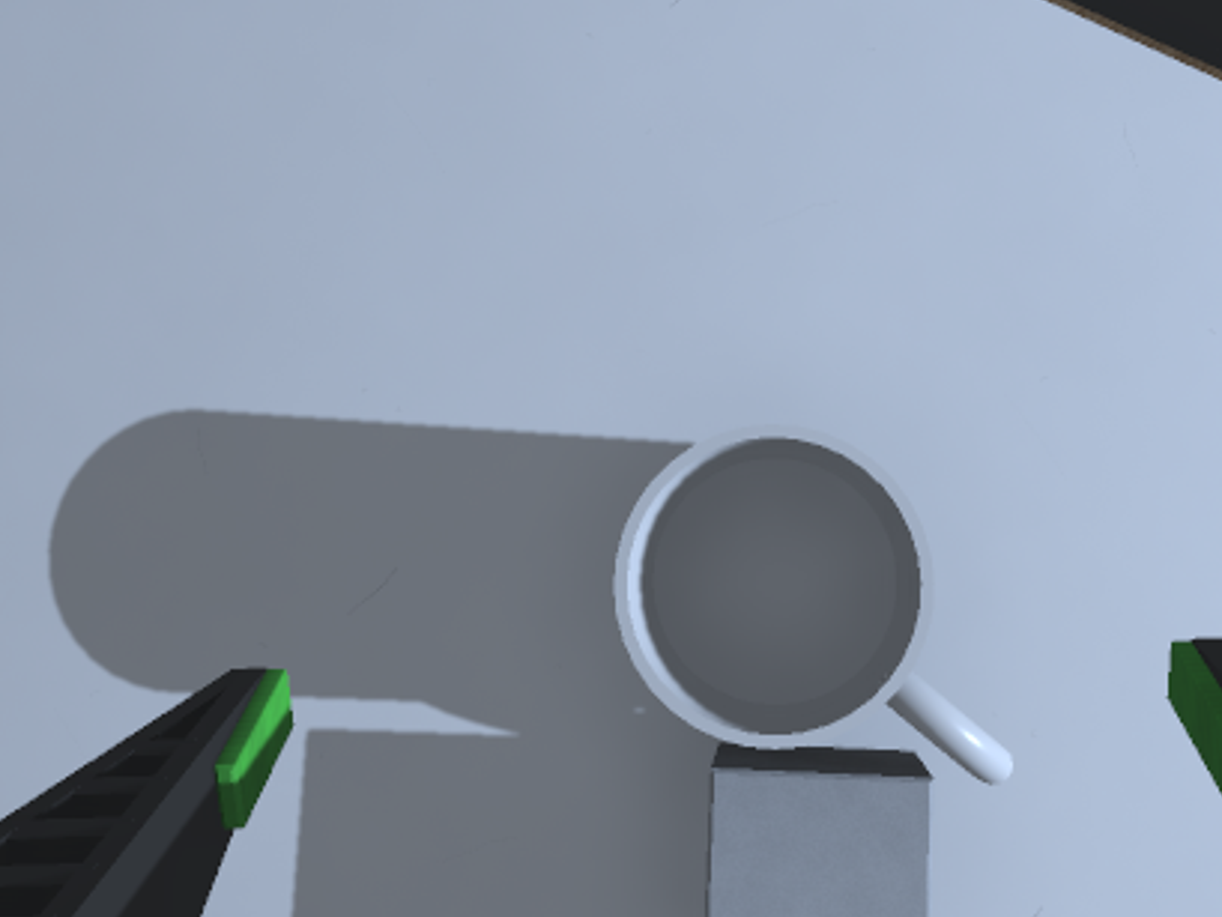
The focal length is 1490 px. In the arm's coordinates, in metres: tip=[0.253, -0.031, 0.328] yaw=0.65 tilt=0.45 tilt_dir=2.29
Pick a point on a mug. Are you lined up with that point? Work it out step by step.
Mug: pixel (787, 595)
Where the gripper would land: (759, 609)
Offset right in the image ≈ 0.007 m
Offset up in the image ≈ 0.003 m
Image right, in the arm's axes = (cos(yaw), sin(yaw)) = (cos(0.65), sin(0.65)) = (0.796, 0.605)
Image up, in the arm's axes = (-sin(yaw), cos(yaw)) = (-0.605, 0.796)
Move = offset right × image right + offset up × image up = 0.007 × (0.796, 0.605) + 0.003 × (-0.605, 0.796) = (0.004, 0.007) m
New position = tip + move = (0.253, -0.031) + (0.004, 0.007) = (0.257, -0.024) m
Length of the move = √(0.004² + 0.007²) = 0.008 m
Lined up (within 0.02 m)? 0.008 < 0.02, so yes
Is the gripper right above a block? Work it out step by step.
Block: pixel (820, 879)
Where the gripper would land: (759, 609)
Offset right in the image ≈ 0.012 m
Offset up in the image ≈ -0.062 m
Image right, in the arm's axes = (cos(yaw), sin(yaw)) = (cos(0.65), sin(0.65)) = (0.796, 0.605)
Image up, in the arm's axes = (-sin(yaw), cos(yaw)) = (-0.605, 0.796)
Move = offset right × image right + offset up × image up = 0.012 × (0.796, 0.605) + (-0.062) × (-0.605, 0.796) = (0.047, -0.042) m
New position = tip + move = (0.253, -0.031) + (0.047, -0.042) = (0.300, -0.073) m
Length of the move = √(0.047² + (-0.042)²) = 0.063 m
Lined up (within 0.02 m)? 0.063 ≥ 0.02, so no
